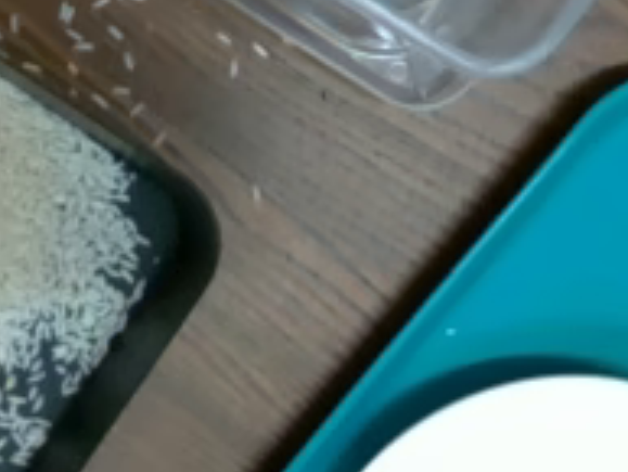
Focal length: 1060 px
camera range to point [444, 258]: 15.1 in
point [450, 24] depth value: 14.5 in
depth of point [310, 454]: 14.6 in
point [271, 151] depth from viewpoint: 14.4 in
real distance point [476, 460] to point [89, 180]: 6.7 in
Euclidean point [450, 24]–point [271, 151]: 2.9 in
